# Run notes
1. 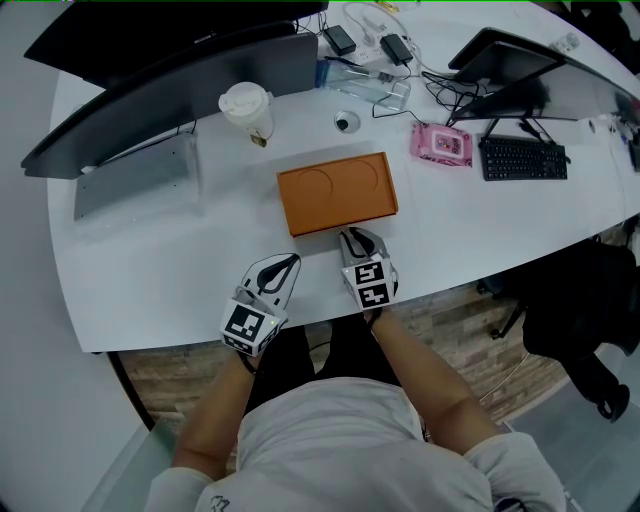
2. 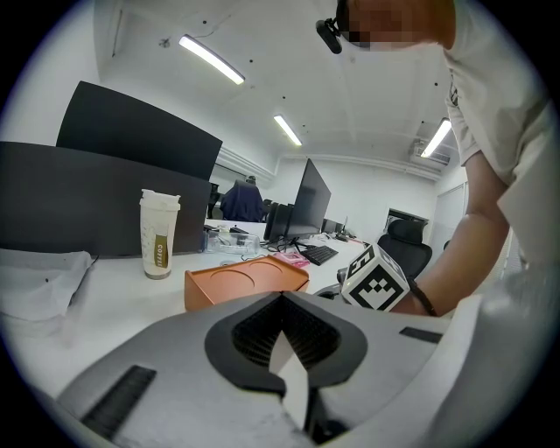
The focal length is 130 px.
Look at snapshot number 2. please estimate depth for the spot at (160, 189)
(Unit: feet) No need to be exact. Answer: About 1 foot.
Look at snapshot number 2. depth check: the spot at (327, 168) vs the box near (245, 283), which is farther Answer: I'd go with the spot at (327, 168).
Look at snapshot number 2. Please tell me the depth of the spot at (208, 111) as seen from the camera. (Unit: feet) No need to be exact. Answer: Approximately 8 feet.
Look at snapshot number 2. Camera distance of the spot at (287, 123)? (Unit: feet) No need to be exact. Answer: Looks like 8 feet.
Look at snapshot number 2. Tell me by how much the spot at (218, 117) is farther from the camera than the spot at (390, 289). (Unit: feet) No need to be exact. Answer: Roughly 8 feet farther from the camera.
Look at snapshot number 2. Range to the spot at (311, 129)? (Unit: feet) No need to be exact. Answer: I'd estimate 11 feet.
